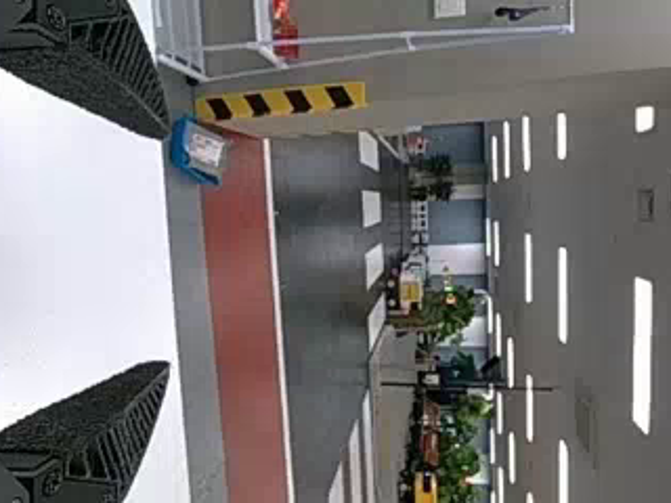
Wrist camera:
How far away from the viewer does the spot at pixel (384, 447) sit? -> 7.42 meters
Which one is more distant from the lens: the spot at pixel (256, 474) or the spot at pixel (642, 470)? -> The spot at pixel (642, 470)
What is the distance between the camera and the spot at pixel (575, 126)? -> 5.31 meters
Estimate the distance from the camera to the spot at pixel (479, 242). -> 12.79 meters
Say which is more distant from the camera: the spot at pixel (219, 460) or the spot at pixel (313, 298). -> The spot at pixel (313, 298)
